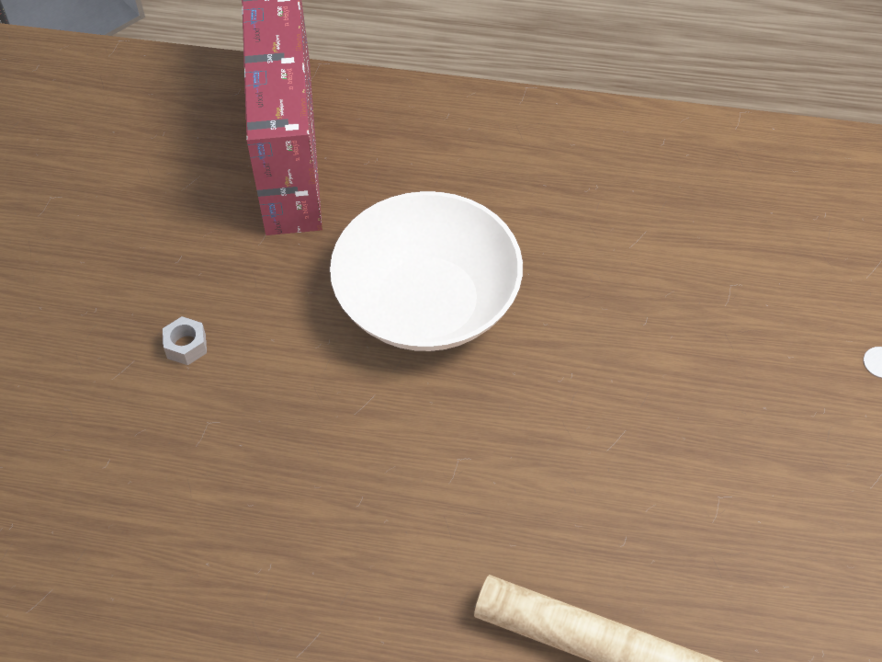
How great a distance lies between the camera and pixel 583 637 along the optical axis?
0.699 meters

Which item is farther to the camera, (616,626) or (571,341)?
(571,341)

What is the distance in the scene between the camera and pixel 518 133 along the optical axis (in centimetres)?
93.6

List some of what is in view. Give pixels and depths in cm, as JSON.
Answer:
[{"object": "bowl", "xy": [426, 270], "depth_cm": 86.3}, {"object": "box", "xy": [280, 115], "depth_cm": 81.5}]

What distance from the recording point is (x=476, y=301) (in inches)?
33.40

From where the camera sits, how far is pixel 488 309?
83.4 centimetres

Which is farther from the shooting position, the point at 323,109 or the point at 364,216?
the point at 323,109

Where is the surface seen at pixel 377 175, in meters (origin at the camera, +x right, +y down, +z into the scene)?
(-0.046, -0.111, 0.916)

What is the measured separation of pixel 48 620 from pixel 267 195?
0.991 ft

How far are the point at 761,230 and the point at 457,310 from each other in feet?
0.725

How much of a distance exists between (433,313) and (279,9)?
23.2 centimetres

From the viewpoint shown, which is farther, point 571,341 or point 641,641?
point 571,341

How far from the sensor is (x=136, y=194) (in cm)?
90.8

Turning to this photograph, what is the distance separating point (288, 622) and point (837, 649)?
0.310 m

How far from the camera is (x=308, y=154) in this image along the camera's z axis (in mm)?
822

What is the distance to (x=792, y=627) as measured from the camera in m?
0.726

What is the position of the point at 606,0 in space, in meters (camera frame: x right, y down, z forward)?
(0.254, -0.506, 1.959)

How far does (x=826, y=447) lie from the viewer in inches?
31.09
